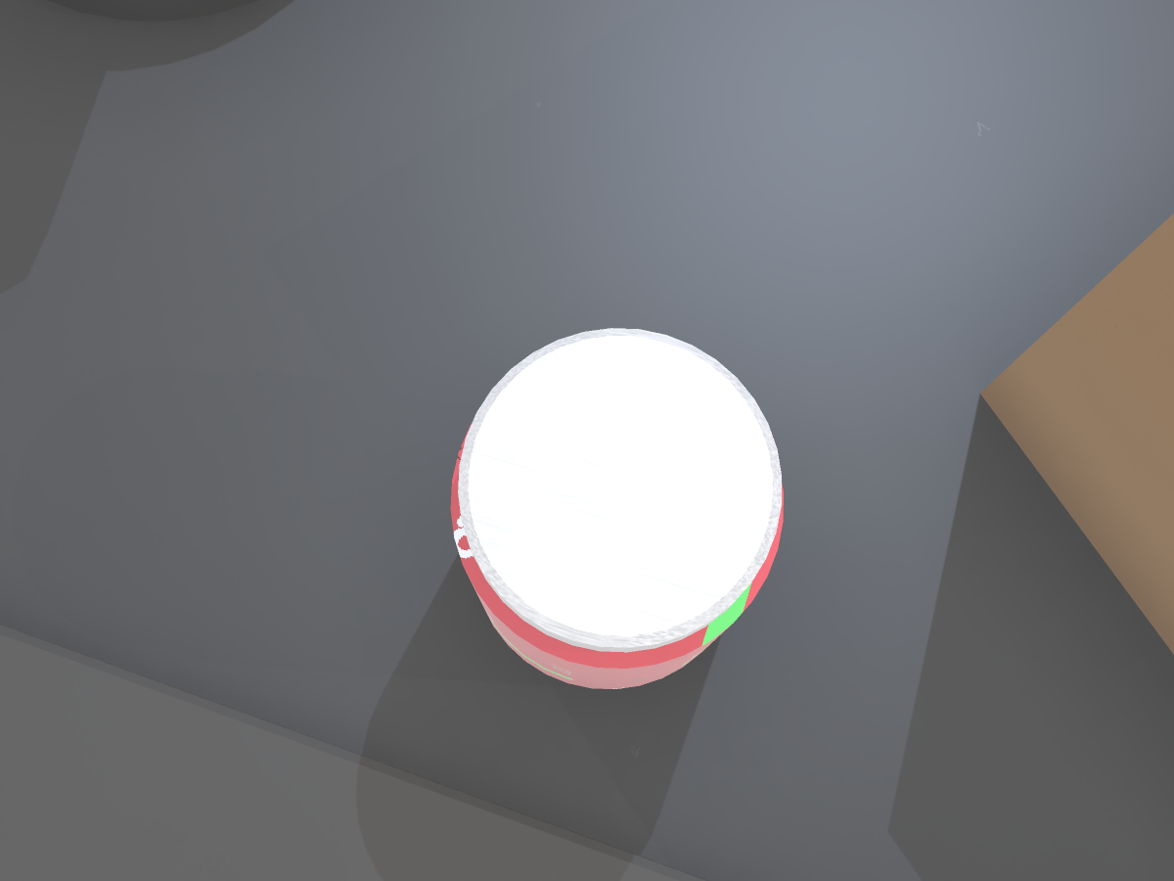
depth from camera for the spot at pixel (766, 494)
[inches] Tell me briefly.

The depth is 12.0 inches.

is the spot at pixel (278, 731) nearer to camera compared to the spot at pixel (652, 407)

no

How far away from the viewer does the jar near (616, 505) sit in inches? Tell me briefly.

It's roughly 11.9 inches from the lens.

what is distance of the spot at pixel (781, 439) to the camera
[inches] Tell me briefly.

Approximately 16.2 inches.

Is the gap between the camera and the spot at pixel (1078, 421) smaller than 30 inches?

yes

